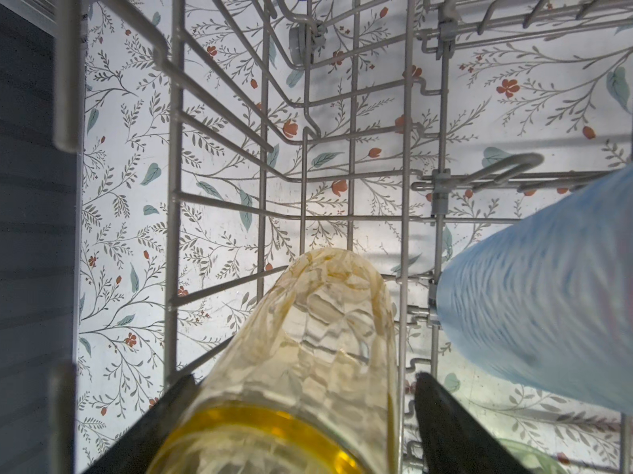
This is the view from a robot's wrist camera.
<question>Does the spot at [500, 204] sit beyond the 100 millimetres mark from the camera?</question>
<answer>yes</answer>
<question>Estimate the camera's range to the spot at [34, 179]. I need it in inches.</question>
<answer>13.6 inches</answer>
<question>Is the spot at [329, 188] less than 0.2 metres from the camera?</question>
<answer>no</answer>
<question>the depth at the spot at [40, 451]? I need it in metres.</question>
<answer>0.347 metres</answer>
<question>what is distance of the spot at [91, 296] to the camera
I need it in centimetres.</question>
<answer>32.0 centimetres</answer>
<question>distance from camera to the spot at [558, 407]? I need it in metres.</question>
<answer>0.207 metres</answer>
